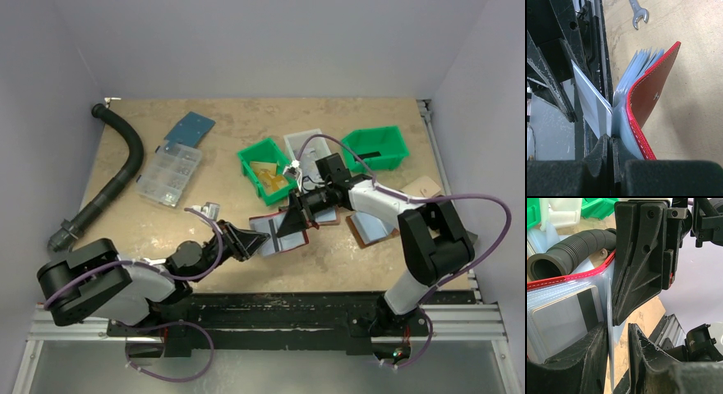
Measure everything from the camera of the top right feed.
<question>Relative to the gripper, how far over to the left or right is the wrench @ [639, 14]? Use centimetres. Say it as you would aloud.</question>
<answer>right by five centimetres</answer>
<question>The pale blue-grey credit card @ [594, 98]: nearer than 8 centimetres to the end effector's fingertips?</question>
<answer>yes</answer>
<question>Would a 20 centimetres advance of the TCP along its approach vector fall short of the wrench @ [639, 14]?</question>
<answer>yes</answer>
